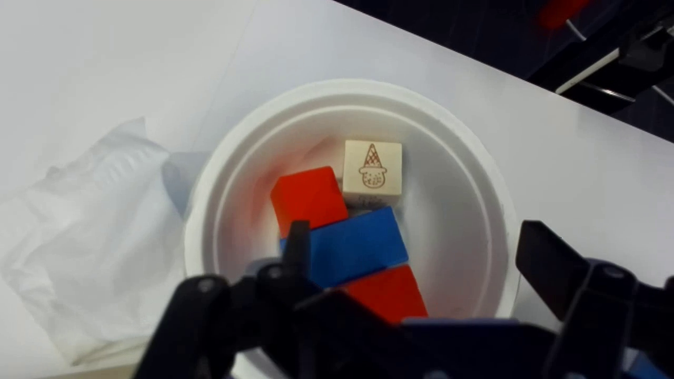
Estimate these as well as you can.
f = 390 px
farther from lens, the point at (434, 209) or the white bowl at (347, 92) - The point at (434, 209).
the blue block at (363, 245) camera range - 8in.
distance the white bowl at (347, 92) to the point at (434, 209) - 4in.
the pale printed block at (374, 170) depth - 8in.
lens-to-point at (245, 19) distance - 10in.
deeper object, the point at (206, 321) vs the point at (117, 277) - The point at (117, 277).
